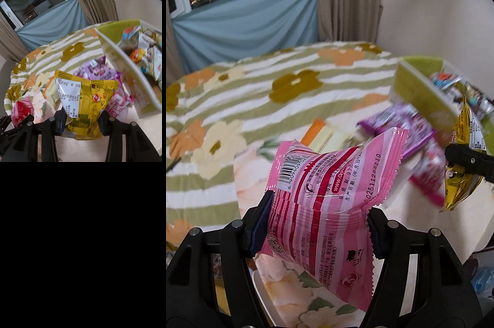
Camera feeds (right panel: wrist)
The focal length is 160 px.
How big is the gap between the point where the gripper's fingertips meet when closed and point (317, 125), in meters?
0.156

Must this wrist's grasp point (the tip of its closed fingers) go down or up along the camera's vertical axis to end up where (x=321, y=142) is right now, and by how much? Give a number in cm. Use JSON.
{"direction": "up", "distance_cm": 6.0}

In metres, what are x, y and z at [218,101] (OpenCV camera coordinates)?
(-0.556, -0.313, 0.586)

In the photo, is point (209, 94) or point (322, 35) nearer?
point (209, 94)

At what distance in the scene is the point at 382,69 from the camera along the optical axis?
0.777 meters

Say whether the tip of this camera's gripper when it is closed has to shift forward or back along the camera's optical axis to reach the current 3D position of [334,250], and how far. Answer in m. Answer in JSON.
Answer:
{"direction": "back", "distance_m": 0.060}

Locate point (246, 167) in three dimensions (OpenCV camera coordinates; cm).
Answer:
(-15.8, 0.9, 26.3)

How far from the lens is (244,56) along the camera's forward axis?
956mm

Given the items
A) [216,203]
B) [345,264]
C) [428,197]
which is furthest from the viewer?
[216,203]

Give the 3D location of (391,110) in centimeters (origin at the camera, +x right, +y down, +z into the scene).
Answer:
(11.1, -9.3, 25.2)

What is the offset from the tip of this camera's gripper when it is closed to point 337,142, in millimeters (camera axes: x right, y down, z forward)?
(24, -61, 105)

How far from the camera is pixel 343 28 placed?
978 millimetres

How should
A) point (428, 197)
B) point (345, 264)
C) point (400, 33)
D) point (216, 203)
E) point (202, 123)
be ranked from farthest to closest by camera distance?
point (400, 33)
point (202, 123)
point (216, 203)
point (428, 197)
point (345, 264)

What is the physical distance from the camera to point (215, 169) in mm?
457

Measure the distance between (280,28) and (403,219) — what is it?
4.918 feet

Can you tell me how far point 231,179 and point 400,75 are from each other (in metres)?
0.581

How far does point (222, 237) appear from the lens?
5.4 centimetres

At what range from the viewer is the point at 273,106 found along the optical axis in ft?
1.935

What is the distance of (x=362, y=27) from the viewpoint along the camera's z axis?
1.006 m

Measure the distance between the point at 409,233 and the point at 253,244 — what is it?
0.078m

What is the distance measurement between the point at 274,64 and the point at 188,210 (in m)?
0.867

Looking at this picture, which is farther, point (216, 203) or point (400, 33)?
point (400, 33)

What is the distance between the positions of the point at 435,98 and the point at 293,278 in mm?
391

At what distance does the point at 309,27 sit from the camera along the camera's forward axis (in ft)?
3.199

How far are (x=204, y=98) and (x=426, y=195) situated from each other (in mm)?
1006

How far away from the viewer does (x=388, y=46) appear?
101.8 centimetres
